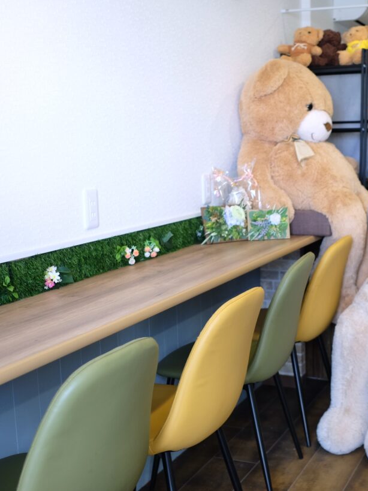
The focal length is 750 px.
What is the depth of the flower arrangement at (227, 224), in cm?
318.0
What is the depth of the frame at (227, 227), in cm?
318.0
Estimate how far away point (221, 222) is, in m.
3.15
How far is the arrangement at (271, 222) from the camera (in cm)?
324.5
